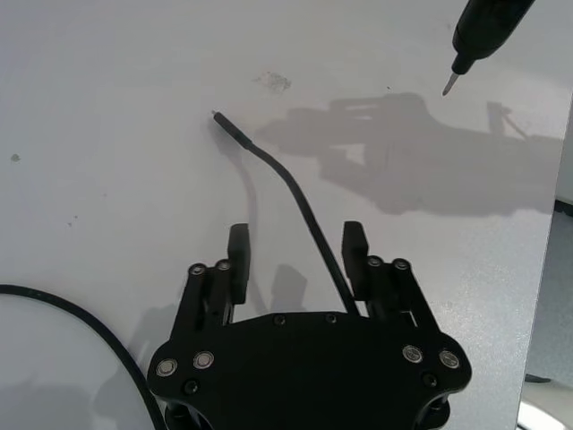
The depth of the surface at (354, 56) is 30.6 cm.
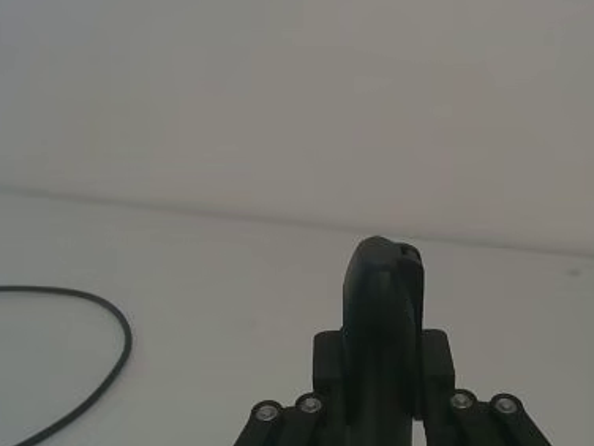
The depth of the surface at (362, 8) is 54.5 cm.
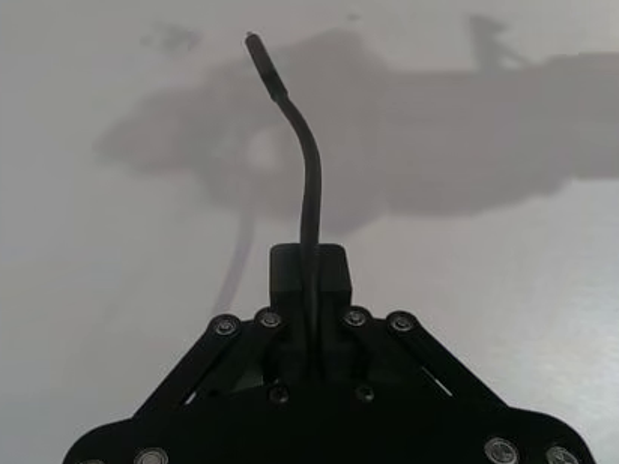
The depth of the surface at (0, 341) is 25.6 cm.
